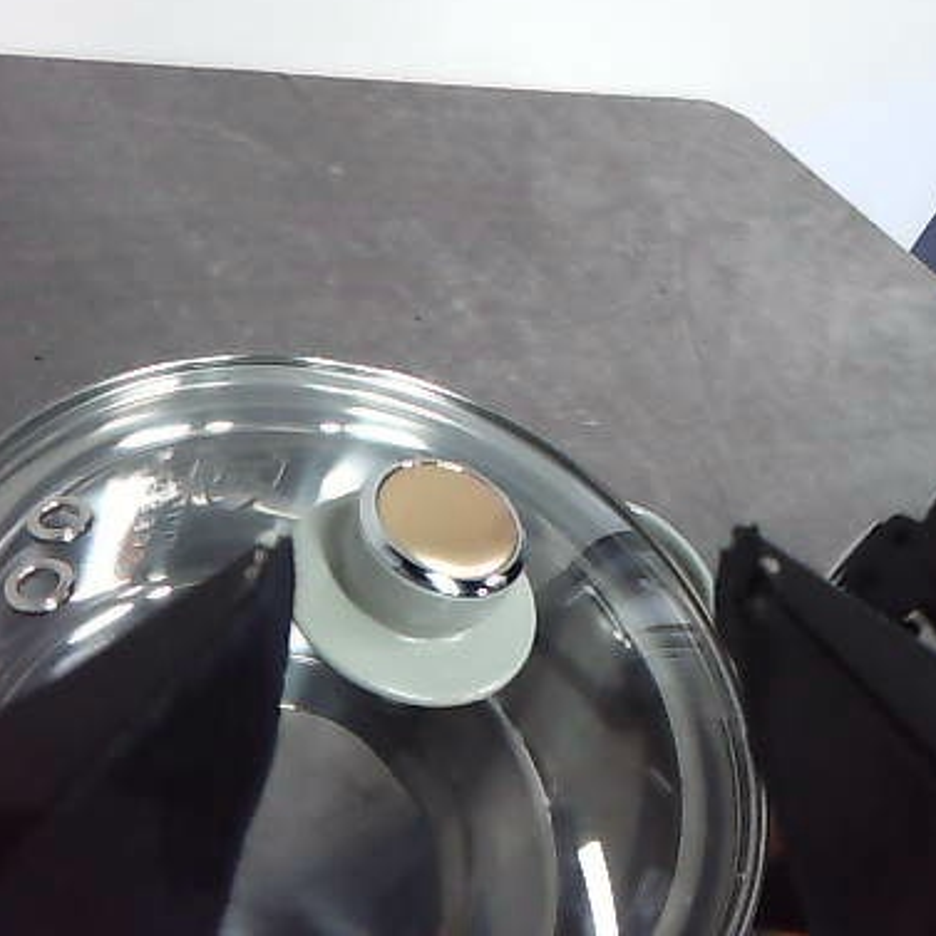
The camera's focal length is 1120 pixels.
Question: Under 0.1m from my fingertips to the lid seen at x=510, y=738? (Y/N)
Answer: N.

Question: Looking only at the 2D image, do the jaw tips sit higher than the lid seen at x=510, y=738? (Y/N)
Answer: Y.

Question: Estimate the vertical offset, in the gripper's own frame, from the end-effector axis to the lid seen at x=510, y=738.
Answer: Down: 0.181m.

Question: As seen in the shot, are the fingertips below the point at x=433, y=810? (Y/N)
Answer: N.

